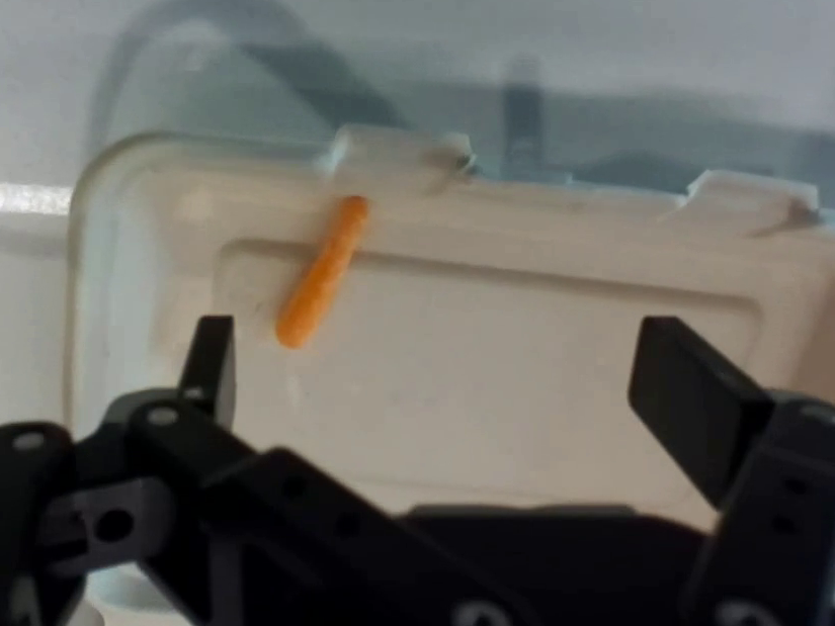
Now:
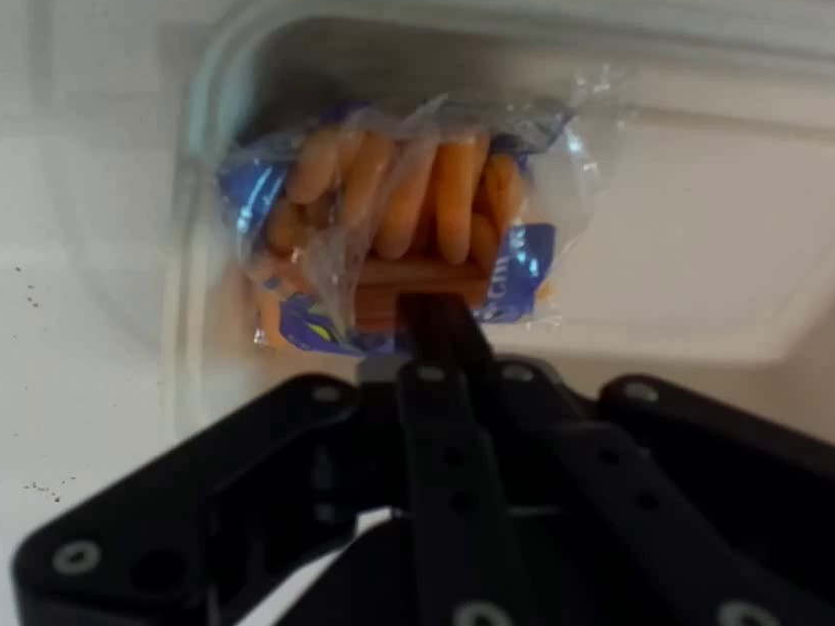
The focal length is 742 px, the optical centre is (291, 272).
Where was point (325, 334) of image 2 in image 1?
out of view
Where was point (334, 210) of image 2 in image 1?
moved
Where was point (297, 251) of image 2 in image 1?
out of view
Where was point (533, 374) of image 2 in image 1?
on the gripper
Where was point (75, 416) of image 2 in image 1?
out of view
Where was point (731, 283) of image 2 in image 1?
out of view
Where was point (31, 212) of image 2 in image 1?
out of view
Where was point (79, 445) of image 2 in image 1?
out of view
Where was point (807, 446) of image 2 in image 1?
on the gripper
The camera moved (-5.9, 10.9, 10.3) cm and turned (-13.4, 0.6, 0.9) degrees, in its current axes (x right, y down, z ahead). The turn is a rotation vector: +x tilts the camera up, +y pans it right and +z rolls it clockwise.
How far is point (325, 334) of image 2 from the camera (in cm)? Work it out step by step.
Match in image 1: out of view, so can't triangulate
Depth ≈ 19.3 cm
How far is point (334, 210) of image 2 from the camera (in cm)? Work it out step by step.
Match in image 1: it moved, so can't triangulate
Depth ≈ 17.7 cm
